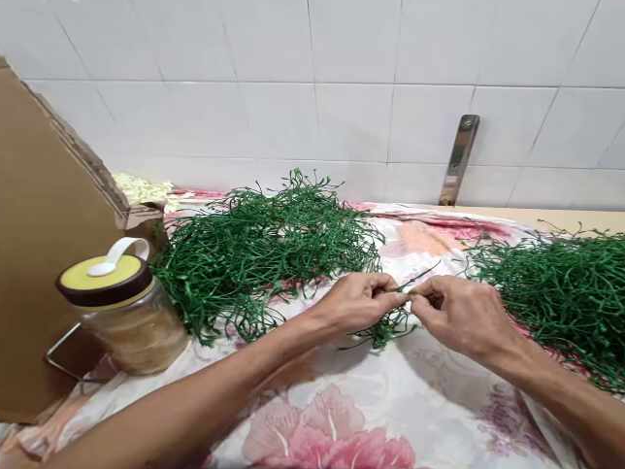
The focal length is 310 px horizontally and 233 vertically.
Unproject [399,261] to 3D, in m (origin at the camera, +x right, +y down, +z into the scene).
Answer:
(0.153, 0.061, 0.522)

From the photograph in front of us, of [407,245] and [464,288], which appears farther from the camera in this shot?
[407,245]

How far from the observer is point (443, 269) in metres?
0.494

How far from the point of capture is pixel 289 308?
0.459 m

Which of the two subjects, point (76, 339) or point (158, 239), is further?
point (158, 239)

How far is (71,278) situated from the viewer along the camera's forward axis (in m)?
0.298

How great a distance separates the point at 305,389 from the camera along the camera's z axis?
1.156ft

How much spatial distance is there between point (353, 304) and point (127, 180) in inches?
29.02

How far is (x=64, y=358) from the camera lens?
0.381 metres

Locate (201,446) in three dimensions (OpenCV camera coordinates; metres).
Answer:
(-0.090, 0.236, 0.290)

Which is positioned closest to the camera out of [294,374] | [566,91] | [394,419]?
[394,419]

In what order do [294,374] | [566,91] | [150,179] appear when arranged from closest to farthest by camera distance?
[294,374] < [566,91] < [150,179]

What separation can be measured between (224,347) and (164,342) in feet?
0.235

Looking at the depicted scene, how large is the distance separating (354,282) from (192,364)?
23.4cm

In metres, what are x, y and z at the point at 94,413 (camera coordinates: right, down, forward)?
(-0.213, 0.236, 0.358)

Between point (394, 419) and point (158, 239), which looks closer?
point (394, 419)

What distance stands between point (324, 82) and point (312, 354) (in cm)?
58.9

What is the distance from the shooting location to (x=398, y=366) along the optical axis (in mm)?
358

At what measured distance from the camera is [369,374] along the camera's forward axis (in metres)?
0.355

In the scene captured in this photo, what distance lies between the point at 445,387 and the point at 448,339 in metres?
0.093

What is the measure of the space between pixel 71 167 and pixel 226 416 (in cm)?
36.4

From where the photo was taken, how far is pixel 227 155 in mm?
736

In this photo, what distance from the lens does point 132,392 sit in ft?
1.233
